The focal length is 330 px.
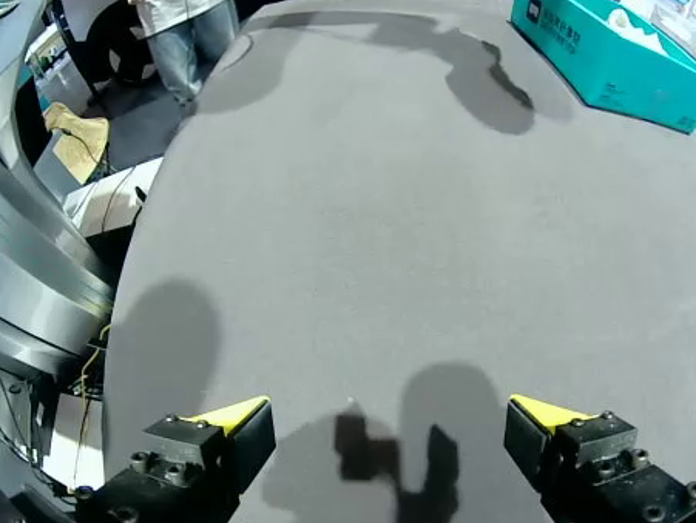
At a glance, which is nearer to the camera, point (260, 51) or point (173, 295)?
point (173, 295)

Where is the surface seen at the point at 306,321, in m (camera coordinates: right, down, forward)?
(-0.033, 0.047, 0.253)

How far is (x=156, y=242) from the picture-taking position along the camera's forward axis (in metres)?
0.32

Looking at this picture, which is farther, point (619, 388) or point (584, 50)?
point (584, 50)

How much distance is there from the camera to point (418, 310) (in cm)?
24.6

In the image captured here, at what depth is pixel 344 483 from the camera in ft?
0.62

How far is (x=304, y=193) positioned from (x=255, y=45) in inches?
18.26

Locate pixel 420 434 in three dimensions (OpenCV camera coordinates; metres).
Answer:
(0.048, 0.120, 0.201)

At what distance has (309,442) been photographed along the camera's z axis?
20.8cm

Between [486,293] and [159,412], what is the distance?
298mm

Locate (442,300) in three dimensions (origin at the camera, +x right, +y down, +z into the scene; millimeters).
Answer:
(73, 30, 247)

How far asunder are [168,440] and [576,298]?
29.3 centimetres

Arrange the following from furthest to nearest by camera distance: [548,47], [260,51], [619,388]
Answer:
[260,51]
[548,47]
[619,388]

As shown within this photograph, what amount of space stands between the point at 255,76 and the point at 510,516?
63.4cm

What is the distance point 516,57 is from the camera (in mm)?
434

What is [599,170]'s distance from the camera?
0.30 metres

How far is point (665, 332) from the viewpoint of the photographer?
0.20 meters

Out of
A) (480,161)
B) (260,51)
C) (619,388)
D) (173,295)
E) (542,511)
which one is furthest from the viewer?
(260,51)

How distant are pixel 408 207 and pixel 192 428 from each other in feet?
0.85

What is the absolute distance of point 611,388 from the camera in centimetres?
18.7

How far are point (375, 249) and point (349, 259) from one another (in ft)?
0.08

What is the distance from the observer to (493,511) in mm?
163

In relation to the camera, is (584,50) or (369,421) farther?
(584,50)
